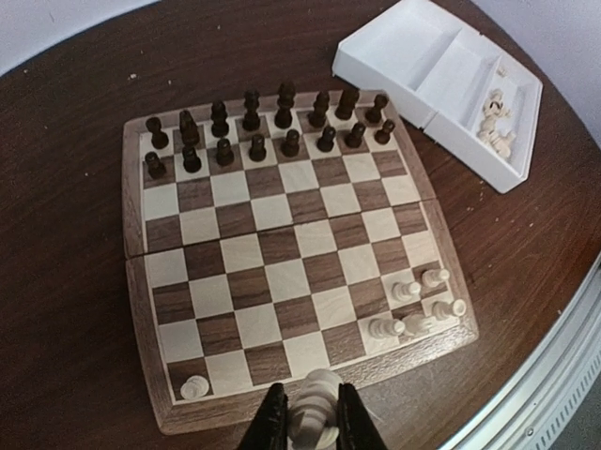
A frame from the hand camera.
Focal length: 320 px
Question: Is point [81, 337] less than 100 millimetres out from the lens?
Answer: No.

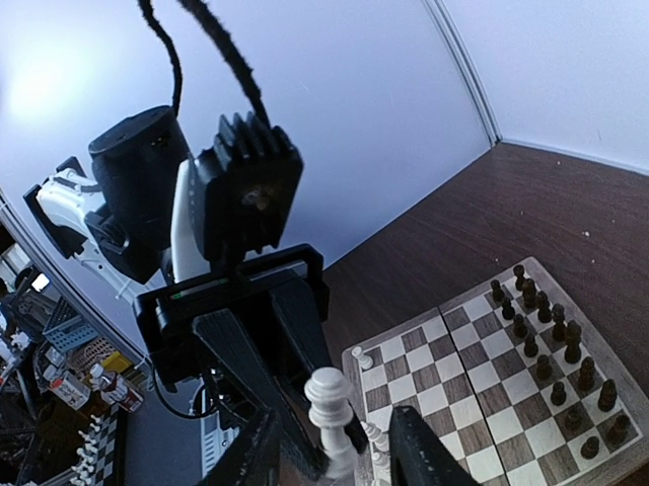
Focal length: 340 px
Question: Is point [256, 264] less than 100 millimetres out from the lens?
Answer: No.

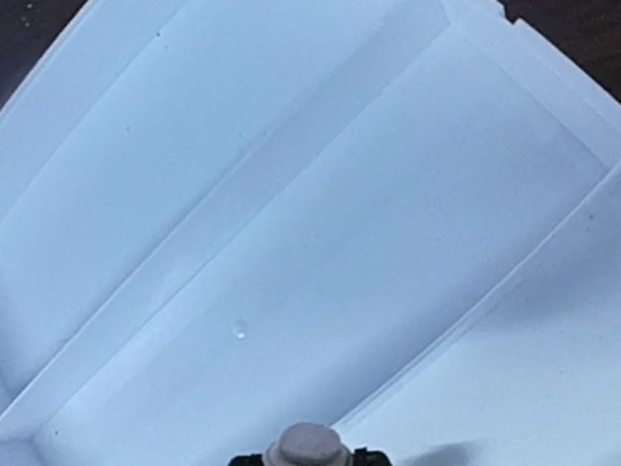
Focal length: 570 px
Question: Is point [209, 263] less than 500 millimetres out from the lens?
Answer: Yes.

